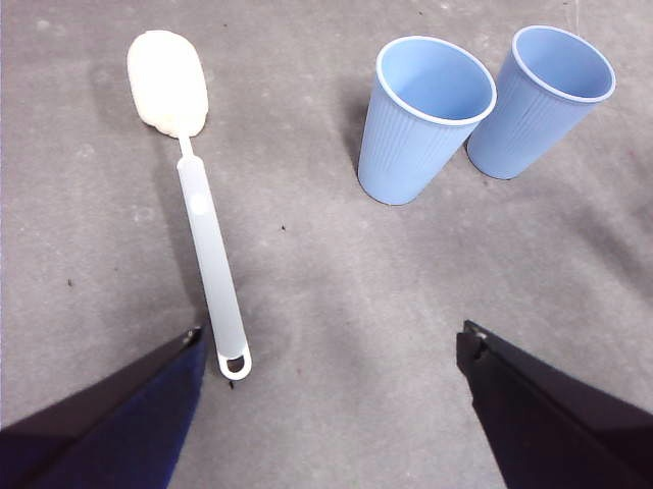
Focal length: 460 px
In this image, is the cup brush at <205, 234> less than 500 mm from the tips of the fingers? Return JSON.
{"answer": true}
